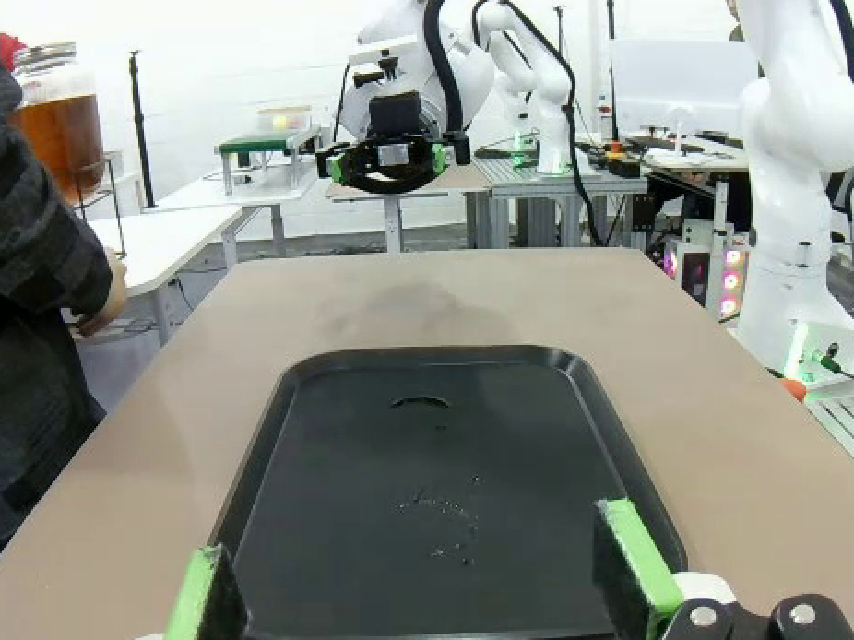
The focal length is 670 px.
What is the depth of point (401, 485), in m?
0.432
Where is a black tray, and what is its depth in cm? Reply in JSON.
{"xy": [436, 489], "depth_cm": 42.7}
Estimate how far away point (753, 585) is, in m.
0.315
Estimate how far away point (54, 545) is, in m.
0.383
